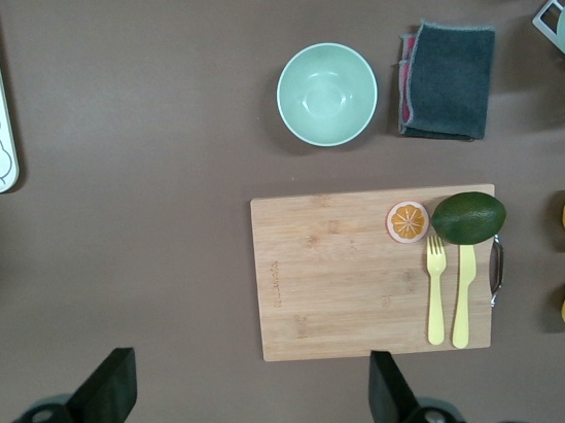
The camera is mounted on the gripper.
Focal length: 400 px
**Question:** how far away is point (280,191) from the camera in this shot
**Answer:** 21.6 inches or so.

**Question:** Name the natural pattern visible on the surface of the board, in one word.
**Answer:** Woodgrain

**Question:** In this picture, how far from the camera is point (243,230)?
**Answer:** The depth is 22.0 inches.

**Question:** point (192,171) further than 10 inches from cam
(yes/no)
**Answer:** yes

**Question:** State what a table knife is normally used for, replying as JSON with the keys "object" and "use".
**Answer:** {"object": "table knife", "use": "cutting or spreading food"}

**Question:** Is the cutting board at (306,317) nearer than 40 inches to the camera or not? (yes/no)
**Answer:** yes

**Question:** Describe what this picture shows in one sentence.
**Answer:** A wooden cutting board holding an orange slice, a green avocado-like fruit, and a yellow fork and knife sits on a grey-brown surface, with a mint green bowl and folded cloths nearby and dark gripper parts at the bottom edge.

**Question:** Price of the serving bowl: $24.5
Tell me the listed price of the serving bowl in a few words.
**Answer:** It is $24.5

